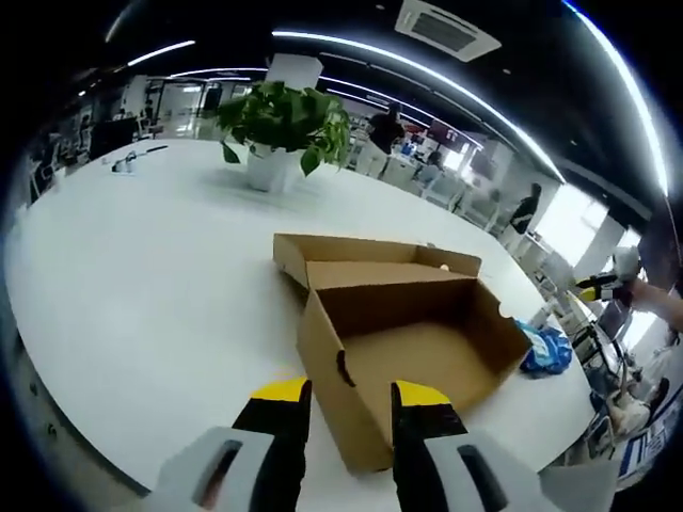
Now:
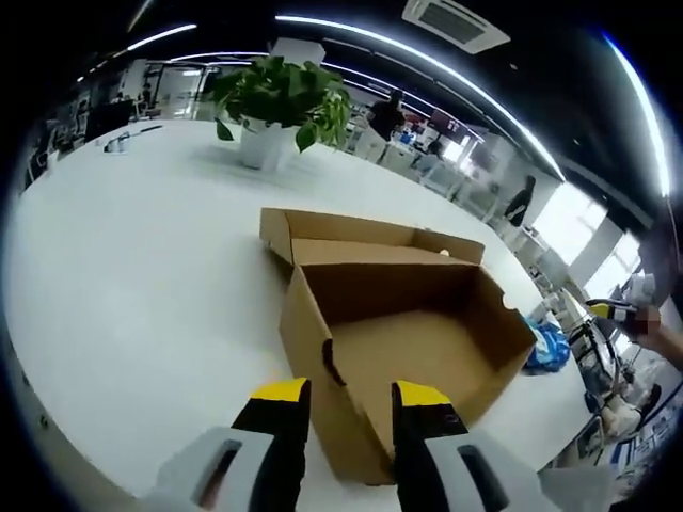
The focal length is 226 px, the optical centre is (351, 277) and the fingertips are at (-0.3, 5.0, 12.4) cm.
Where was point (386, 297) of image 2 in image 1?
[390, 312]
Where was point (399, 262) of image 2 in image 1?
[404, 281]
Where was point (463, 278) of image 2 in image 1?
[462, 291]
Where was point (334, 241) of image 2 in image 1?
[344, 262]
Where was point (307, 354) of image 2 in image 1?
[322, 364]
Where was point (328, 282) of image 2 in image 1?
[340, 301]
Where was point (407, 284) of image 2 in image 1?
[408, 299]
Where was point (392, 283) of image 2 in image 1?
[394, 299]
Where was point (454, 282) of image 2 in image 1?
[454, 295]
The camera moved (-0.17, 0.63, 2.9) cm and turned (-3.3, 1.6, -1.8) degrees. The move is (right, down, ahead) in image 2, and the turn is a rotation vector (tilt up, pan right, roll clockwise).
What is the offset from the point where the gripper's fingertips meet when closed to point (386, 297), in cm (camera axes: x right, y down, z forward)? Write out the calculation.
Match in image 1: (390, 312)
Lens distortion: small
With the camera's turn undone = (390, 312) rotated by (3.3, -1.6, 1.8) degrees = (382, 300)
Shift in x = 382 − 386 = -4 px, too small to triangulate
Depth ≈ 25.7 cm
Right of the camera = (x − centre x) × depth ÷ focal length = (386 − 351) × 25.7 ÷ 226 = 4.0 cm
Down from the camera = (y − centre y) × depth ÷ focal length = (297 − 277) × 25.7 ÷ 226 = 2.3 cm
From the fingertips = (right, down, depth) − fingertips = (4.0, 2.3, 25.7) − (-0.3, 5.0, 12.4) = (4.3, -2.7, 13.3) cm
Between the fingers? no
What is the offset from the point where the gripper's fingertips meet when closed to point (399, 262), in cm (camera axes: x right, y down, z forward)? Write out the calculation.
Match in image 1: (404, 281)
Lens distortion: small
With the camera's turn undone = (404, 281) rotated by (3.3, -1.6, 1.8) degrees = (397, 270)
Shift in y = 270 − 262 = 8 px, too small to triangulate
Depth ≈ 22.9 cm
Right of the camera = (x − centre x) × depth ÷ focal length = (399 − 351) × 22.9 ÷ 226 = 4.9 cm
Down from the camera = (y − centre y) × depth ÷ focal length = (262 − 277) × 22.9 ÷ 226 = -1.5 cm
From the fingertips = (right, down, depth) − fingertips = (4.9, -1.5, 22.9) − (-0.3, 5.0, 12.4) = (5.2, -6.5, 10.5) cm
Between the fingers? no
